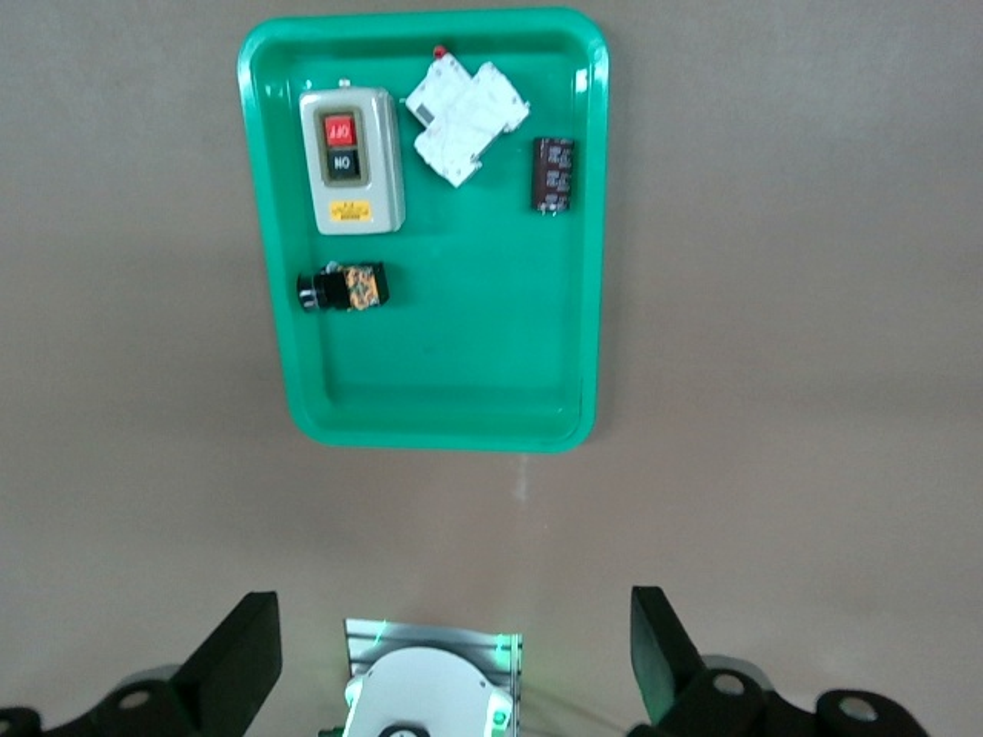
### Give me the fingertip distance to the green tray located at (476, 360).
0.358 m.

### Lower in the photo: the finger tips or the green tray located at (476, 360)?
The finger tips.

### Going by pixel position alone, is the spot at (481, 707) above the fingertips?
No.

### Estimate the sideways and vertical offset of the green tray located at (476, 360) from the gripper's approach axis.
0.007 m left, then 0.044 m up.

